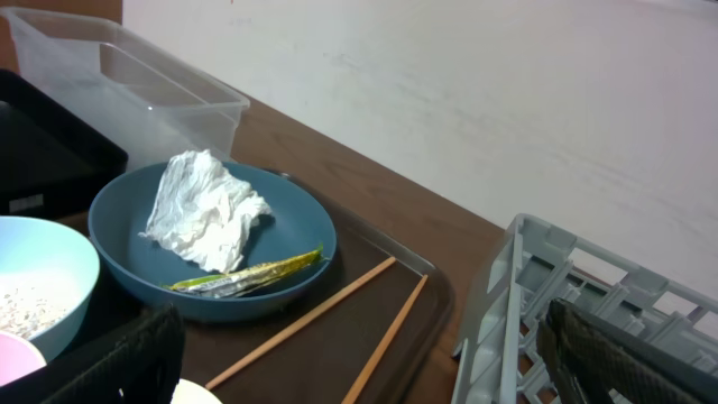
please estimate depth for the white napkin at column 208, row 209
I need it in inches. It's about 13.9 in away.
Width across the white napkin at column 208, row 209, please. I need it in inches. Looks like 4.0 in.
